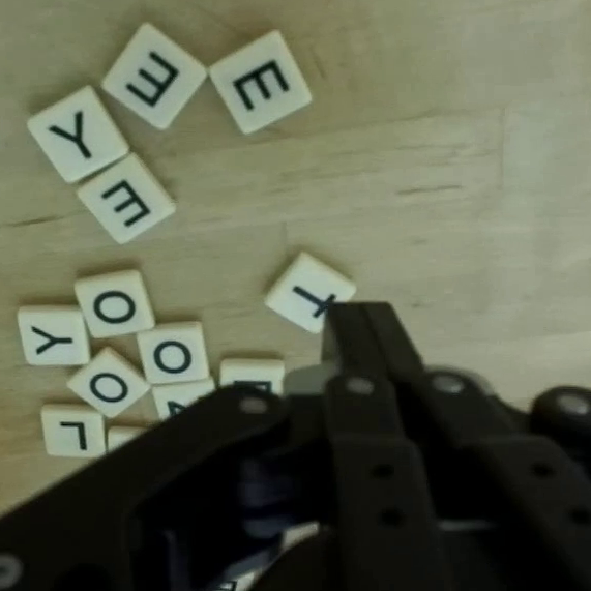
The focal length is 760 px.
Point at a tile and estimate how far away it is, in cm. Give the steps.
Position in the image: (260, 83)
Edge pixels: (224, 103), (297, 65)
Size in the image = √((297 - 224)² + (103 - 65)²) = 82 px
Actual size ≈ 1.9 cm
Distance from the camera = focal length × actual size / size in the image = 760 × 1.9 / 82 = 17.6 cm
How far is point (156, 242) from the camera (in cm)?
20.5
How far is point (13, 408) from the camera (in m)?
0.24
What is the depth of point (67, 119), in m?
0.18
